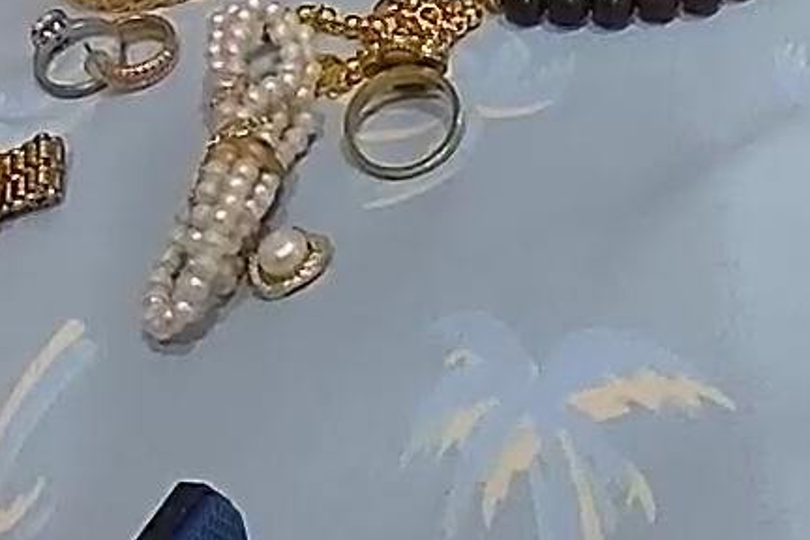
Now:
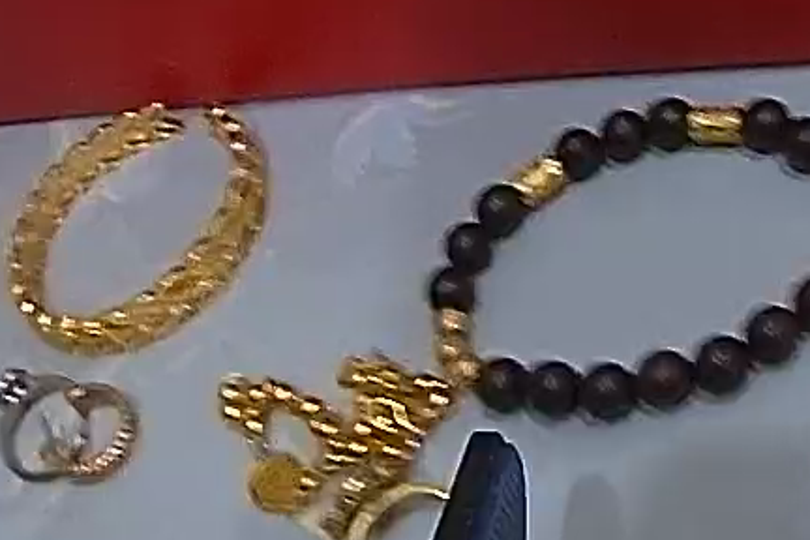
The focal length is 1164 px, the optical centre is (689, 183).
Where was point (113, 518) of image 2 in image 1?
[153, 114]
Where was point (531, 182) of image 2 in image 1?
out of view
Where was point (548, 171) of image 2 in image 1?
out of view
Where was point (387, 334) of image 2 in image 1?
out of view
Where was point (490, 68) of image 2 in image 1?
out of view
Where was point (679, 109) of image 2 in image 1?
out of view
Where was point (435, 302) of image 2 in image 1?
out of view
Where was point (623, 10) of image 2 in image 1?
out of view
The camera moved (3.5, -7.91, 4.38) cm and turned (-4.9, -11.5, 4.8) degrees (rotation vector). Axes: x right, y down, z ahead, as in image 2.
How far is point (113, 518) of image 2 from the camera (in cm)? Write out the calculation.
Match in image 1: (153, 114)
Lens distortion: too large to triangulate
Depth by eye ≈ 16.9 cm
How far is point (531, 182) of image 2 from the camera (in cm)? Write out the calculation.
Match in image 1: out of view, so can't triangulate
Depth by eye ≈ 18.5 cm
